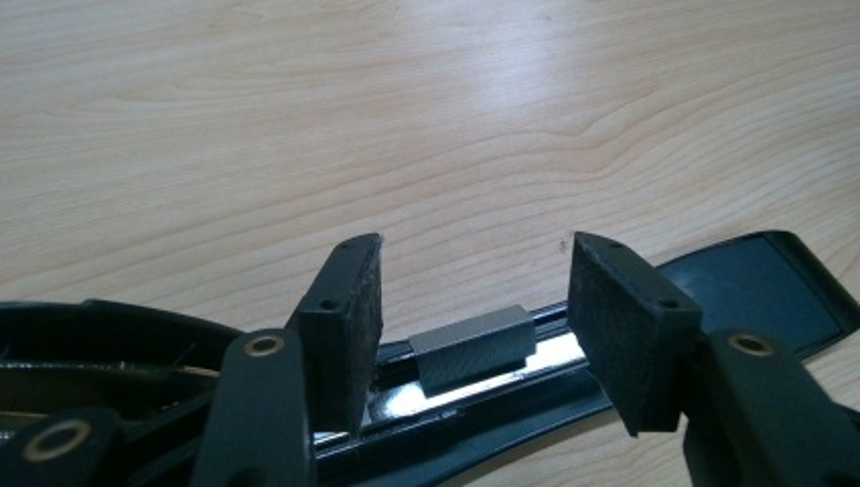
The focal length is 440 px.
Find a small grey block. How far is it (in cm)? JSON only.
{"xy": [471, 345], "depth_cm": 12.1}
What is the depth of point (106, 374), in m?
0.08
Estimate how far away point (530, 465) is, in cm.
14.6
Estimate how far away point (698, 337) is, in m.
0.07
